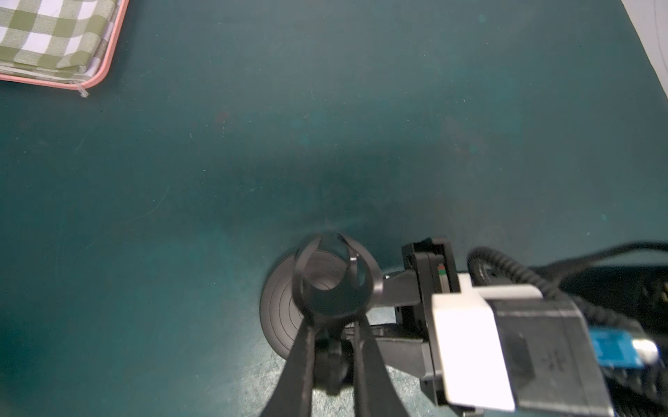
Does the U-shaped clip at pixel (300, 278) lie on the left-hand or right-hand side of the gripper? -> Left
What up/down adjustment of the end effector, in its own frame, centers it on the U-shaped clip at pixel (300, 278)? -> Up: 17 mm
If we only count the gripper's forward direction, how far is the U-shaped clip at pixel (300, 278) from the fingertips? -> 13 mm
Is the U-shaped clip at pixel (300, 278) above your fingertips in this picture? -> Yes
